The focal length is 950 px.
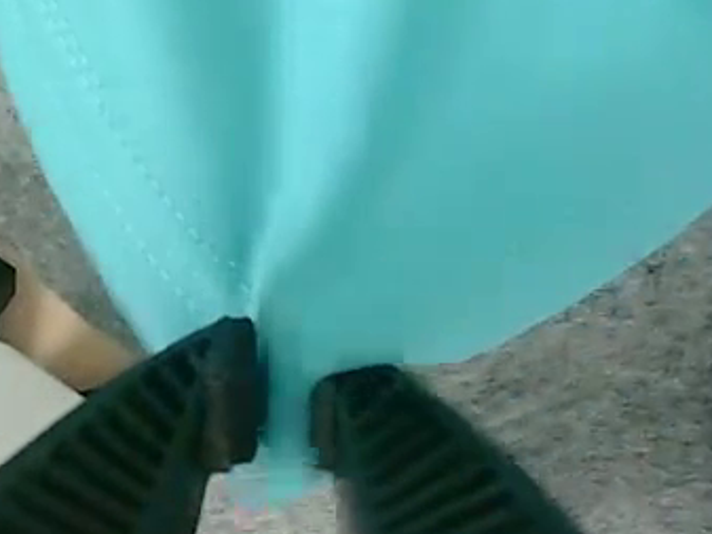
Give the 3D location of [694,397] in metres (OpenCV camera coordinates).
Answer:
(0.076, 0.029, 0.220)

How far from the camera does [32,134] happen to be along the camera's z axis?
6.99 inches

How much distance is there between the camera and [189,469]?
0.109 meters

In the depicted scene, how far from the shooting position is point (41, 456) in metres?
0.100

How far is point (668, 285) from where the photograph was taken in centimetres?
20.2

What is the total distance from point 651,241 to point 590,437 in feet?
0.213

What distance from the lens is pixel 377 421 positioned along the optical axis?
0.373 feet

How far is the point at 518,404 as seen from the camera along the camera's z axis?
227mm

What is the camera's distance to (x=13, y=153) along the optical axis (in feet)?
0.658

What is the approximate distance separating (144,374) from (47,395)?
0.296 feet

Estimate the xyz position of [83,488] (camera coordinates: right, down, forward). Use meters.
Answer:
(-0.028, 0.022, 0.097)

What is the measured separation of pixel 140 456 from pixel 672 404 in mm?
151

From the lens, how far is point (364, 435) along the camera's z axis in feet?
0.365

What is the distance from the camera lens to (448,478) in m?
0.103

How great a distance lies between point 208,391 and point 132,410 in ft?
0.036

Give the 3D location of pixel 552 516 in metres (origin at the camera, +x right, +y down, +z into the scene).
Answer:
(0.019, 0.025, 0.098)
